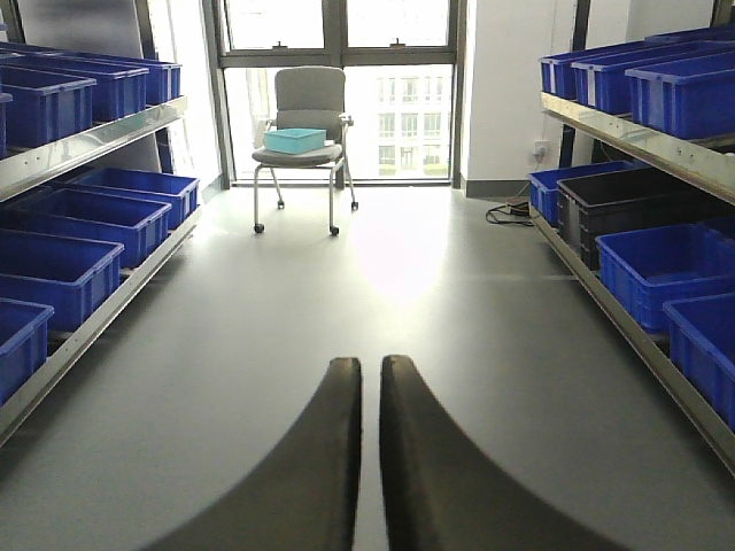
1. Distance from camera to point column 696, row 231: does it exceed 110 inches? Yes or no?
no
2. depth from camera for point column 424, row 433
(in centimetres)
approximately 8.5 centimetres
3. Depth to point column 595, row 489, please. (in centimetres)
approximately 135.2 centimetres
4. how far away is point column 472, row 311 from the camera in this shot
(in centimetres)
approximately 220.1 centimetres
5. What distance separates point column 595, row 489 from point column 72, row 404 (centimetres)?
approximately 146.1 centimetres
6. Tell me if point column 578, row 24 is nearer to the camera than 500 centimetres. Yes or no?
yes
